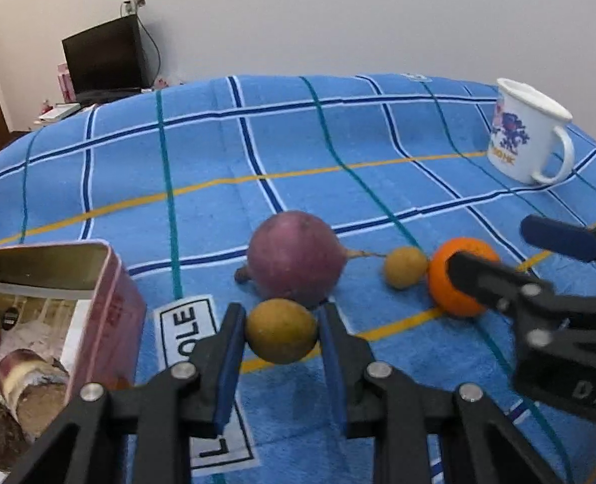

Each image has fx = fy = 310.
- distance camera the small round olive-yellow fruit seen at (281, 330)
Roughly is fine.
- 108 mm.
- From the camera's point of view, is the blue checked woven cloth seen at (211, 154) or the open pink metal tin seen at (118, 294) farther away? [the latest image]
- The blue checked woven cloth.
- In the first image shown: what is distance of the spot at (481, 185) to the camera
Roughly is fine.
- 260 mm.
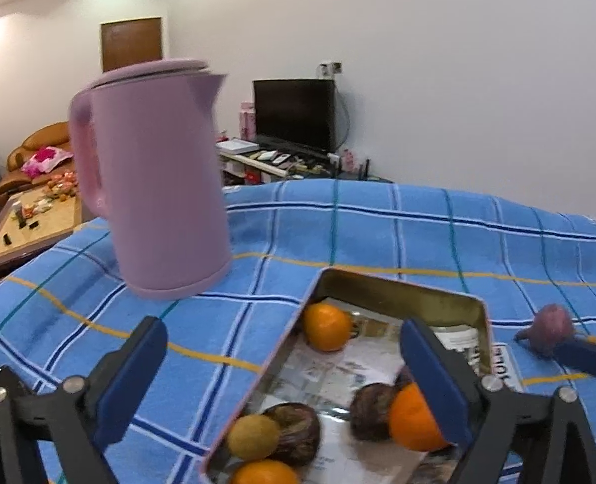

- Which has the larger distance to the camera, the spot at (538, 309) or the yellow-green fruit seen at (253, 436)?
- The spot at (538, 309).
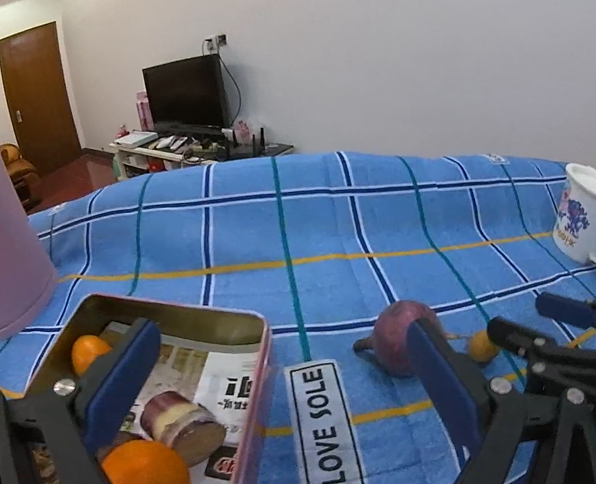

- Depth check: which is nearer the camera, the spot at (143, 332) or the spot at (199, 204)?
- The spot at (143, 332).
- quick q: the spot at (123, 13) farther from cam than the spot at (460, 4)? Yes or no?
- Yes.
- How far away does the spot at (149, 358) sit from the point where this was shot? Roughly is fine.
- 97 mm.
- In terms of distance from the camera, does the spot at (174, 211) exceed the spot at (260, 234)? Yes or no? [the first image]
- Yes.
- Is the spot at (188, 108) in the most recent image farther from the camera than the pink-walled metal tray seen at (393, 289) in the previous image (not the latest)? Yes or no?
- Yes.
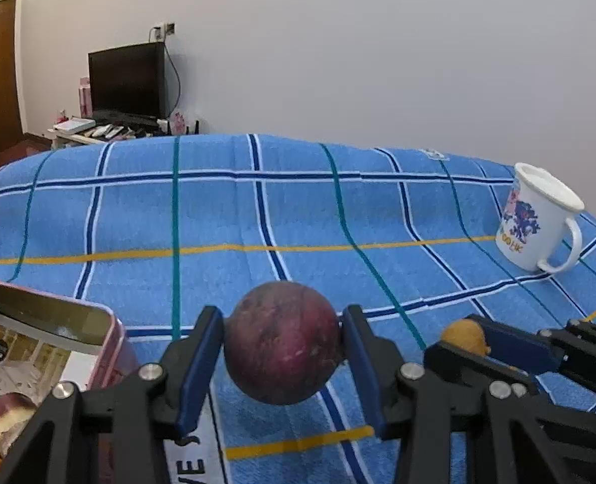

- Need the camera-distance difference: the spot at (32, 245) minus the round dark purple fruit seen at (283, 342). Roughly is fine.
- 103 mm.
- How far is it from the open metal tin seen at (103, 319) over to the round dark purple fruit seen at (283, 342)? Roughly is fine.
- 101 mm.
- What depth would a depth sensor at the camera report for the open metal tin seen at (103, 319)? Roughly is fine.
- 132 mm.
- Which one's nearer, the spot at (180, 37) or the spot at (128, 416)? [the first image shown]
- The spot at (128, 416).
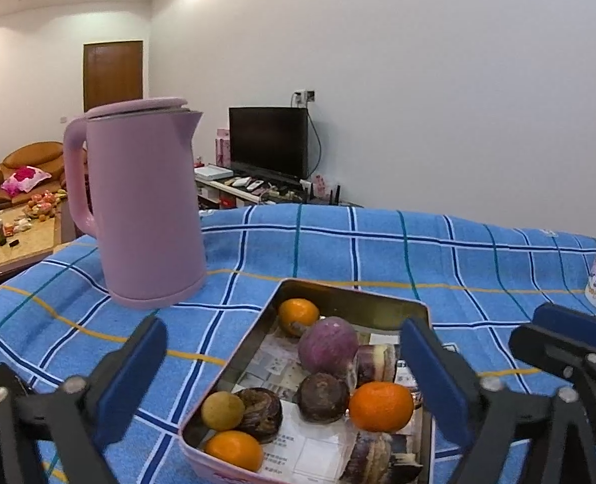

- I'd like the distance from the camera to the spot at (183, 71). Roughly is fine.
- 2778 mm.
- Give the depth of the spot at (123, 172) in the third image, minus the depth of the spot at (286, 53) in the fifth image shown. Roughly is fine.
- 379 mm.
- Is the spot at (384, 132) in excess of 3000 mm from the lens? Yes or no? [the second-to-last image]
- No.
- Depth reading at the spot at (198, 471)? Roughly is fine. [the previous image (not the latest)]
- 109 mm.
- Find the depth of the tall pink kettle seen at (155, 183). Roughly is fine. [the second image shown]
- 245 mm.
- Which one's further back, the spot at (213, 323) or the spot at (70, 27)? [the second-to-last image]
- The spot at (70, 27).
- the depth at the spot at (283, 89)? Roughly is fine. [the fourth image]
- 1258 mm.
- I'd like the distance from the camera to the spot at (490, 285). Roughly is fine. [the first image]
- 104 mm.
